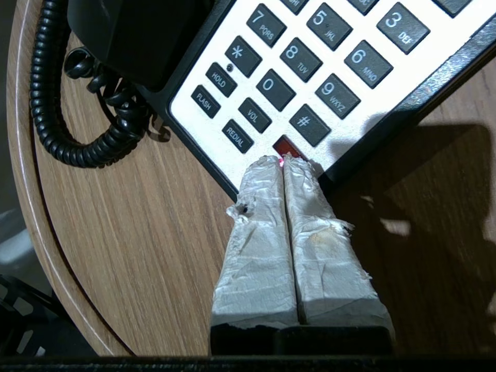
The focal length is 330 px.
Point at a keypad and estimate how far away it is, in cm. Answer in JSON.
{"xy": [297, 56], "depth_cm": 13.2}
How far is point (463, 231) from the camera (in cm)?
14.9
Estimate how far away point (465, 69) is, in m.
0.110
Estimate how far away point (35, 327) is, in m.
0.440
